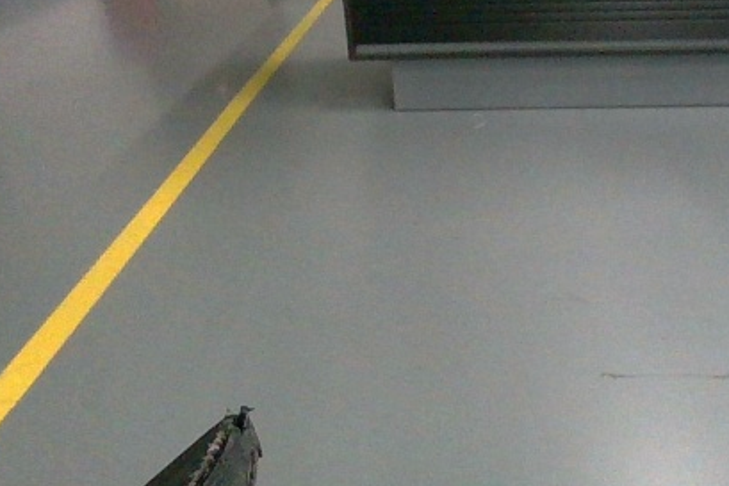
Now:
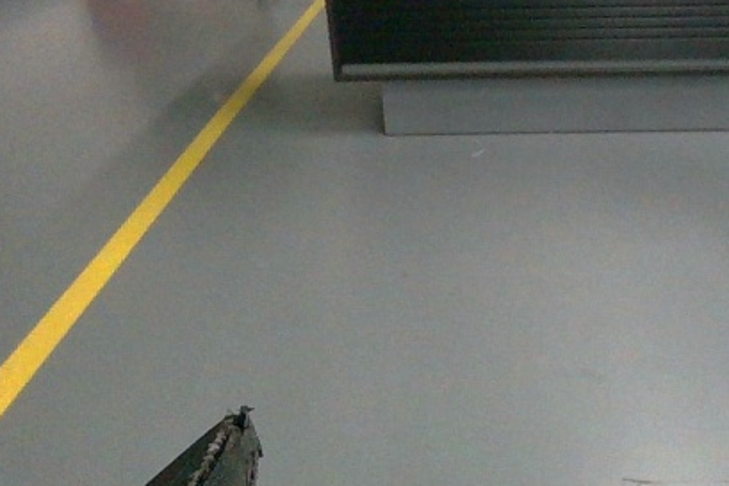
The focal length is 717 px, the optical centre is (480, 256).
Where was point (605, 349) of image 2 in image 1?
[595, 281]
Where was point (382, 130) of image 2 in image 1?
[392, 107]
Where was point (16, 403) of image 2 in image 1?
[86, 324]
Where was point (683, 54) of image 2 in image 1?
[668, 35]
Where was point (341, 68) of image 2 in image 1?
[355, 48]
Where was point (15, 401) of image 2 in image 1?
[84, 322]
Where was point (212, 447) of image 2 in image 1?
on the gripper
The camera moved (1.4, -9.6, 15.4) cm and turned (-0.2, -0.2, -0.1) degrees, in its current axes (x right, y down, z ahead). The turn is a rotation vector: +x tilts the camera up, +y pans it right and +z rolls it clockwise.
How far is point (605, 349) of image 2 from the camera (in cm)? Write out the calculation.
In image 1: (595, 281)
Lens distortion: small
Without the rotation = (595, 281) rotated by (0.2, 0.2, 0.1) degrees = (598, 279)
Parallax in y = 279 - 349 = -70 px
Pixels from centre = 279 - 256 = 23 px
Depth = (focal length × move down - pixels from centre × move ahead) / parallax = (717 × (-9.6) - 23 × 15.4) / (-70) = (-6883.2 - 354.2) / (-70) = -7237.4 / (-70) = 103.4 cm
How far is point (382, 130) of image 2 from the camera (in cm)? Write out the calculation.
In image 1: (392, 107)
Lens distortion: small
Without the rotation = (392, 107) rotated by (0.2, 0.2, 0.1) degrees = (395, 104)
Parallax in y = 104 - 130 = -26 px
Pixels from centre = 104 - 256 = -152 px
Depth = (focal length × move down - pixels from centre × move ahead) / parallax = (717 × (-9.6) - (-152) × 15.4) / (-26) = (-6883.2 - (-2340.8)) / (-26) = -4542.4 / (-26) = 174.7 cm
